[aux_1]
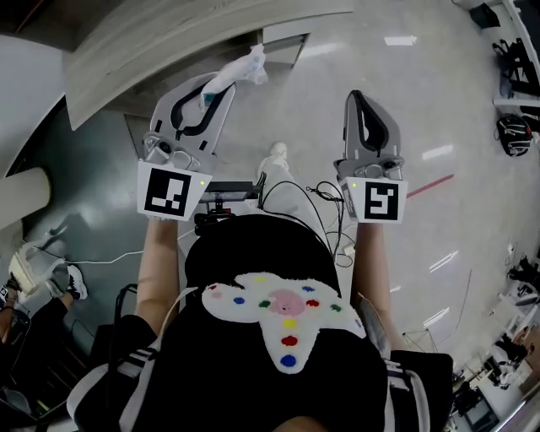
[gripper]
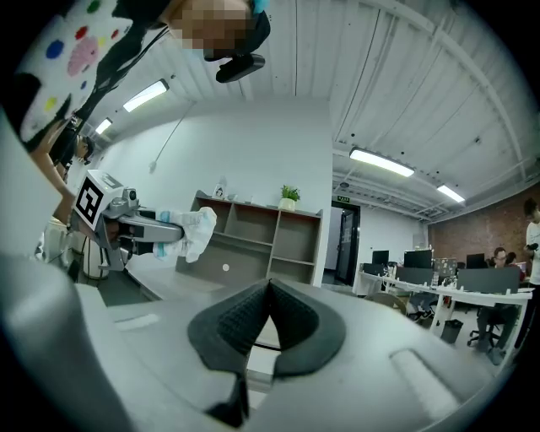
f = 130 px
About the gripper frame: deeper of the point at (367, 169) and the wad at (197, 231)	the point at (367, 169)
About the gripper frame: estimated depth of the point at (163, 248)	17.4 centimetres
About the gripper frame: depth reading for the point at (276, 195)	91.7 centimetres
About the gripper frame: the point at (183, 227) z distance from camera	18.5 centimetres
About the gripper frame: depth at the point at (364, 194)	304.5 centimetres
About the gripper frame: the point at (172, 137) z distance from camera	127.4 centimetres
